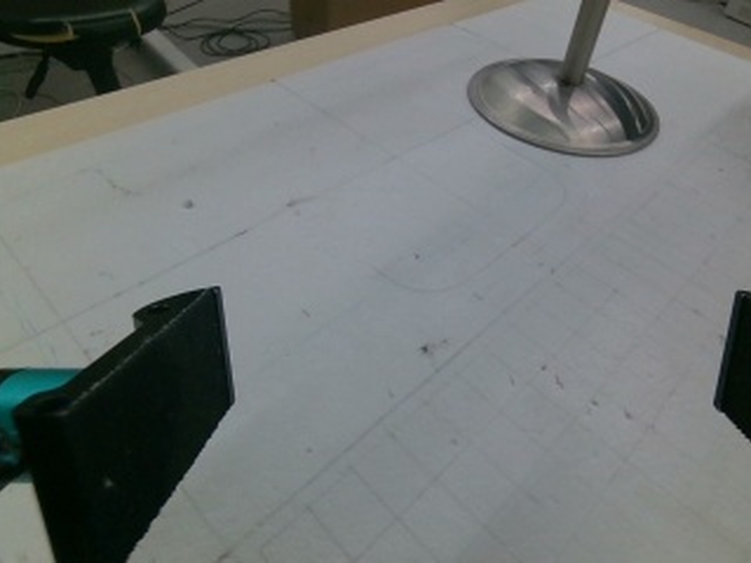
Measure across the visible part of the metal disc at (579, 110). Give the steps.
True size ≈ 14.5 cm
Edge pixels: (469, 87), (657, 127)
Size in pixels = √((657 - 469)² + (127 - 87)²) = 192 px
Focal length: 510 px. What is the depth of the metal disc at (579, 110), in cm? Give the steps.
Depth = focal length · true size / size in pixels = 510 · 14.5 / 192 = 38.5 cm
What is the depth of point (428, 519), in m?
0.175
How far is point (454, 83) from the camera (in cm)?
40.6
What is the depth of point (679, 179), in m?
0.342
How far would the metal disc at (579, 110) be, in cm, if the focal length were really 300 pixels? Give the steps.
Depth = focal length · true size / size in pixels = 300 · 14.5 / 192 = 22.7 cm
